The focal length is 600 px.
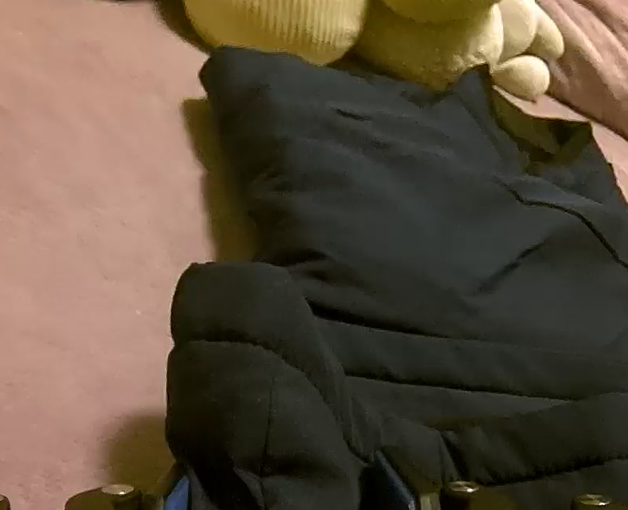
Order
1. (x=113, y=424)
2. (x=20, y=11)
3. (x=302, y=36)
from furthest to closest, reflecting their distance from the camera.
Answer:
(x=302, y=36)
(x=20, y=11)
(x=113, y=424)

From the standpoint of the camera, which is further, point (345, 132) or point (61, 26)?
point (61, 26)

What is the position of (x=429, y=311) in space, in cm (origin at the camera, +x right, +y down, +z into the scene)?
(4.2, 2.0, 21.5)

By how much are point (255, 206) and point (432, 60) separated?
315 mm

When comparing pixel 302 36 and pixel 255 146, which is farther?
pixel 302 36

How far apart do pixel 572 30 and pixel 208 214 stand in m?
0.660

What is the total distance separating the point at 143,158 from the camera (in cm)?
30.4

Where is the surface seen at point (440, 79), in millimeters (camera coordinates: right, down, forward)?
(112, -157, 512)

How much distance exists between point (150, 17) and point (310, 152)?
276mm

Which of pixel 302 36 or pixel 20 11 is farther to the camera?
pixel 302 36

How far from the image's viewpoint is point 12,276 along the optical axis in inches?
8.39

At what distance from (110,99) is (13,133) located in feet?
0.239

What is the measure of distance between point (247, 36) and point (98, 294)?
11.44 inches

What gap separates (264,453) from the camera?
0.120 metres

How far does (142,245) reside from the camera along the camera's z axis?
256 mm

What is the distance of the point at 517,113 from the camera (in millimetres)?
517

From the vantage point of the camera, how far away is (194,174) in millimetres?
311

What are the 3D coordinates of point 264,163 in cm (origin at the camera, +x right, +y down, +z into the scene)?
(-2.2, -4.1, 27.0)

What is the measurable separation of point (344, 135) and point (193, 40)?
230mm

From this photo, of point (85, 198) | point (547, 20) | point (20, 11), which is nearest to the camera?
point (85, 198)

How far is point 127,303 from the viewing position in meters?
0.228

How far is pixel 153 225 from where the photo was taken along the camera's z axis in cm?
26.9

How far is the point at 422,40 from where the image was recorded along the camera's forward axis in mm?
492
